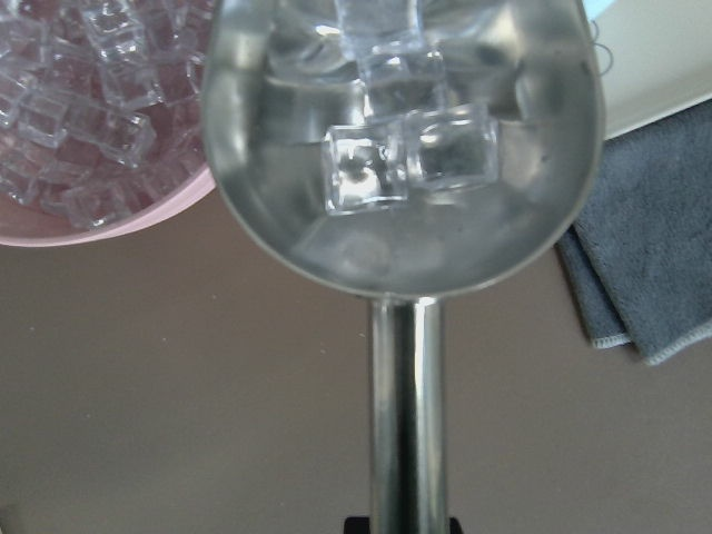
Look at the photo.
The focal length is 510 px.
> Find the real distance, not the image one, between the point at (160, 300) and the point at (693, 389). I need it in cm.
31.6 centimeters
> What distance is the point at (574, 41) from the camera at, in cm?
14.2 centimeters
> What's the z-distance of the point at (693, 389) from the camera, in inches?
11.6 inches
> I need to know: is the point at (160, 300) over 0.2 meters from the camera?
Yes
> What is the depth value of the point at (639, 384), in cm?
29.6 centimeters
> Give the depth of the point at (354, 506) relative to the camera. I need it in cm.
29.7 centimeters
